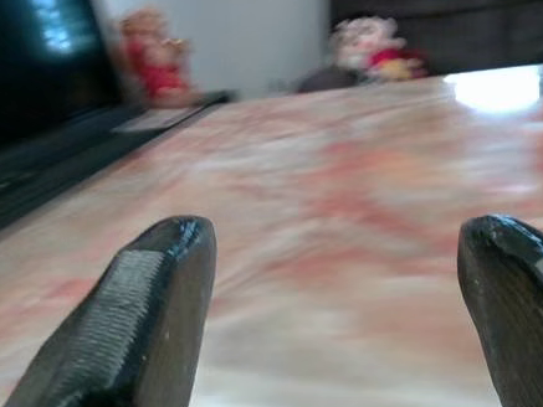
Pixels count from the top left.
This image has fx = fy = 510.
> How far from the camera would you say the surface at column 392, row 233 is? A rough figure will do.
About 431 millimetres
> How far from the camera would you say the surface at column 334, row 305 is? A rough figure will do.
About 354 millimetres
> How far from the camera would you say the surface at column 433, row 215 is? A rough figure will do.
About 446 millimetres
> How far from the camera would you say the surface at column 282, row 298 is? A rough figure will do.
About 377 millimetres
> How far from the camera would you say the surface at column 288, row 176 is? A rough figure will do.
About 626 millimetres
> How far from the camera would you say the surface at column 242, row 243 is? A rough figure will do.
About 477 millimetres
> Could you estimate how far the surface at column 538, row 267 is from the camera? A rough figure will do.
About 70 millimetres
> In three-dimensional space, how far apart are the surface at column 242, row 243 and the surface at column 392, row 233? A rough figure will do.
About 139 millimetres
